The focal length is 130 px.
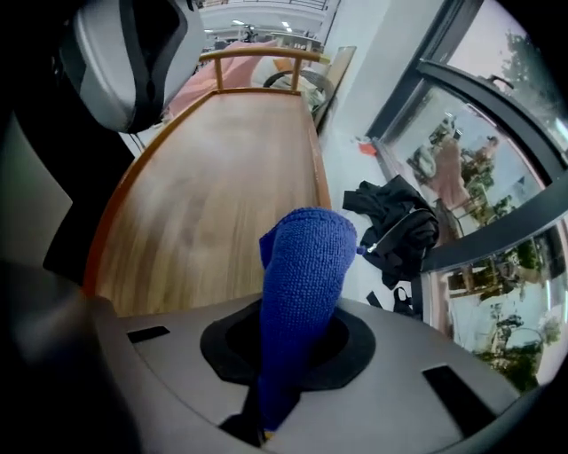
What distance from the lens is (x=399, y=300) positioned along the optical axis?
0.37 metres

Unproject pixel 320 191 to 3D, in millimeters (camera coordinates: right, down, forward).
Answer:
(33, -36, 137)

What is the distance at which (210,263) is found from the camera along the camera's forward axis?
0.357 ft

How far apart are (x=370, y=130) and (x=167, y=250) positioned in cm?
117.8

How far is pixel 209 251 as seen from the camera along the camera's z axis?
0.11m

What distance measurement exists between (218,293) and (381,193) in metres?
0.60

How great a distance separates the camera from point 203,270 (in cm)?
10.5

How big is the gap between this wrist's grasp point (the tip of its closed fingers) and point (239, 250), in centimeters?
5.0

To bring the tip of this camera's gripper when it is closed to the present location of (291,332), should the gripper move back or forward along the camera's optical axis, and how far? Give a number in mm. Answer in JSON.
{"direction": "back", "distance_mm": 49}

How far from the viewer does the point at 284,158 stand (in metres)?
0.18

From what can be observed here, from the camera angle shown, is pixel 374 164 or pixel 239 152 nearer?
pixel 239 152

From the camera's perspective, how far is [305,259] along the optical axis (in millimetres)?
62

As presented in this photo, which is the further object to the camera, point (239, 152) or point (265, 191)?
point (239, 152)

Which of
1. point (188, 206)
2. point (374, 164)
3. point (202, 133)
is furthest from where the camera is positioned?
point (374, 164)

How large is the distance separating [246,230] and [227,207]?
0.03 m

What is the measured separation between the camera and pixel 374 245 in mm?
422

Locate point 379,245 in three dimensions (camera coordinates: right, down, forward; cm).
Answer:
(31.7, 6.9, 41.9)

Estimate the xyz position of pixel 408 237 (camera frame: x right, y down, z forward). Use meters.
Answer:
(0.415, 0.040, 0.375)

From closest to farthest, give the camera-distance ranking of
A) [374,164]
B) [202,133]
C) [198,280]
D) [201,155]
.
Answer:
[198,280], [201,155], [202,133], [374,164]

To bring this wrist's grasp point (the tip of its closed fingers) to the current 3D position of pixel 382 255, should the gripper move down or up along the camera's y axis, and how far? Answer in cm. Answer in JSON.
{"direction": "down", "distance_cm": 5.2}

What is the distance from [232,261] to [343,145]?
2.936 feet

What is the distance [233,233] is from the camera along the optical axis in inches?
4.86

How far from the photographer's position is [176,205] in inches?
5.08

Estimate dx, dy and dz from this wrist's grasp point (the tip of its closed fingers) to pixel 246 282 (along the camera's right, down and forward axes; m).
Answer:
(-0.029, -0.005, -0.001)

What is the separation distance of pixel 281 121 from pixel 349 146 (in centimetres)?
70.1

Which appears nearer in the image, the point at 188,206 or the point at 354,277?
the point at 188,206

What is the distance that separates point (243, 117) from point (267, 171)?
0.584ft
